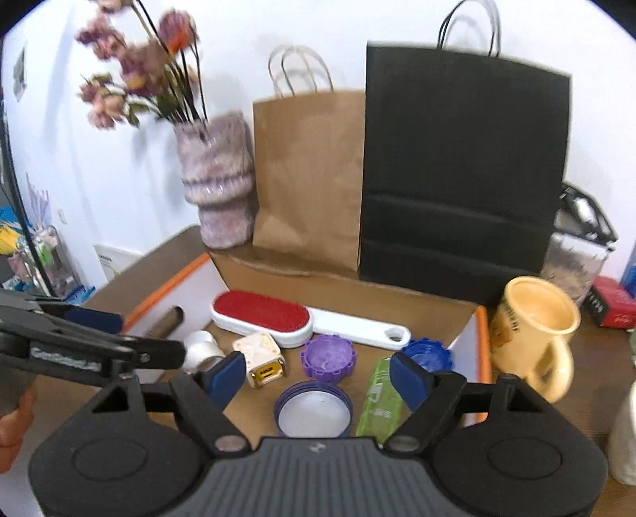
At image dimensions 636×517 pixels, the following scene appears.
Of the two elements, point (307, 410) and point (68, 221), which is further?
point (68, 221)

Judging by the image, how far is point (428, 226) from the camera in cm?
34.7

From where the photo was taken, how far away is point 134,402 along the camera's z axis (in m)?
0.07

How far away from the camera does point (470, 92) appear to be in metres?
0.24

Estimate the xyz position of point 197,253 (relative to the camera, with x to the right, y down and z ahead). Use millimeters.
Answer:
(-227, -61, 516)

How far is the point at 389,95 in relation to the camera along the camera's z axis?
28.2cm

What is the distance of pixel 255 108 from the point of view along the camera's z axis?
1.398 ft

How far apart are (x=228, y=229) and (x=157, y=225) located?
395 mm

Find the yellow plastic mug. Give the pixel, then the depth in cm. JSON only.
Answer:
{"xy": [537, 338], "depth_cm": 22.4}

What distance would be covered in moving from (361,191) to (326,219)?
0.07 m

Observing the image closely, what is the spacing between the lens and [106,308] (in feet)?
1.29

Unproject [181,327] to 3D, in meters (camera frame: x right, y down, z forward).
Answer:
(-0.160, 0.048, 0.315)

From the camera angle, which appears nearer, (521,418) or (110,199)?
(521,418)

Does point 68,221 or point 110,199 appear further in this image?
point 68,221

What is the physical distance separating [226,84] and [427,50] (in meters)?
0.38

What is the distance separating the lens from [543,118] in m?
0.21

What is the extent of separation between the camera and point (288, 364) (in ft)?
0.99

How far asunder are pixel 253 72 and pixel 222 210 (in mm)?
261
